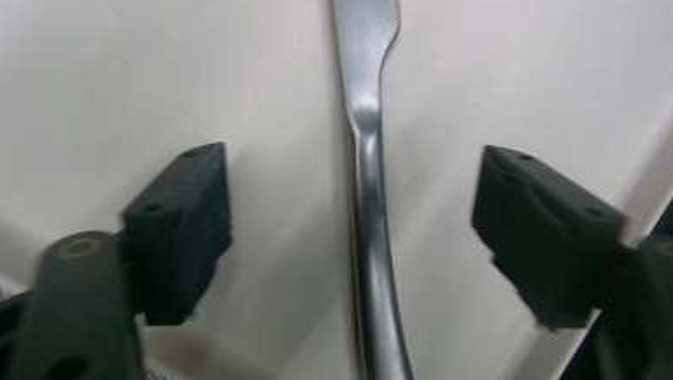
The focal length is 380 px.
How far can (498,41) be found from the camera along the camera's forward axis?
128mm

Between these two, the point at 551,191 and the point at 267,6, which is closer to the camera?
the point at 551,191

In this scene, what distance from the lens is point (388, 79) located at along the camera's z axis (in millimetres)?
117

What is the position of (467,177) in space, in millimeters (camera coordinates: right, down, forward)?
(43, -4, 128)

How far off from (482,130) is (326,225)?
0.203 feet

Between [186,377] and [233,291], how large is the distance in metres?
0.027

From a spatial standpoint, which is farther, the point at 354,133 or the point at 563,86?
the point at 563,86

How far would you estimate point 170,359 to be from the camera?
10.3cm

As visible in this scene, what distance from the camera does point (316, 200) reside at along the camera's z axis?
0.372 feet

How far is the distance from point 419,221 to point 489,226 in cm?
3.3

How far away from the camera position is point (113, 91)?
0.314 ft

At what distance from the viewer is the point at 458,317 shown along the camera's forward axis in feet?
0.430

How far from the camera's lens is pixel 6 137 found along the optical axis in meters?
0.090

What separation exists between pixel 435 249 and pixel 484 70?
62mm

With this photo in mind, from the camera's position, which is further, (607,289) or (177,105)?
(177,105)

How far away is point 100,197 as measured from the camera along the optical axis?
0.317ft

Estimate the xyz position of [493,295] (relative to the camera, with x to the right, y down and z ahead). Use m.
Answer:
(0.055, 0.037, 0.135)
